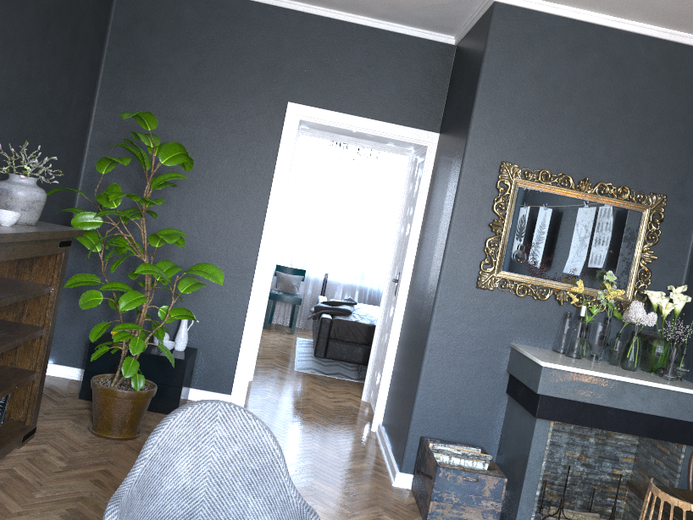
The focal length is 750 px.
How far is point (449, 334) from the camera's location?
14.8 ft

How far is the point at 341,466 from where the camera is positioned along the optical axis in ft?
15.4

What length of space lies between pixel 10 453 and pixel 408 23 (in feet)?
12.4

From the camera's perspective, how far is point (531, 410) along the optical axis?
13.2 feet

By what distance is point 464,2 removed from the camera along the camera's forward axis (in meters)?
4.71

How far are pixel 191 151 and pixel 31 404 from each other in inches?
85.7

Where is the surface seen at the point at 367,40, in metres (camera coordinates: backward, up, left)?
(-5.51, 1.62, -0.15)

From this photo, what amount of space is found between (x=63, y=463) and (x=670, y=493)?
2.87m

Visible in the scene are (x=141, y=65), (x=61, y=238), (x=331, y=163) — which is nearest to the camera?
(x=61, y=238)

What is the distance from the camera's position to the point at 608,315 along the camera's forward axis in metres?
4.46

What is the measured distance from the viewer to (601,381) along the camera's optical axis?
394 centimetres

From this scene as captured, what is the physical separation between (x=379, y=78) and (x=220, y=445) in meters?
3.67

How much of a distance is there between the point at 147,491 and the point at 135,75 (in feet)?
12.5

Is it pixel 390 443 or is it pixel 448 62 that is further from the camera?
pixel 448 62

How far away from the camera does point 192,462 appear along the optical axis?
8.04ft

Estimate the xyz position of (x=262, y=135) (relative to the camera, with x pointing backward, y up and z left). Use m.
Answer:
(-5.50, 0.92, 0.62)

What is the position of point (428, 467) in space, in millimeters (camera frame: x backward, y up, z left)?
(-4149, -1145, -451)

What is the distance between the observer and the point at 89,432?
14.5ft

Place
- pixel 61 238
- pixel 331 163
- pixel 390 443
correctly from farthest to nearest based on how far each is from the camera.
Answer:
1. pixel 331 163
2. pixel 390 443
3. pixel 61 238

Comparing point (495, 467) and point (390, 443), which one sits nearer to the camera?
point (495, 467)

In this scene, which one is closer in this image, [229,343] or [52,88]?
[52,88]

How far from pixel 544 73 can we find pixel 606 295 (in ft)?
4.52

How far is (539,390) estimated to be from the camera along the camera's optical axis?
3928mm
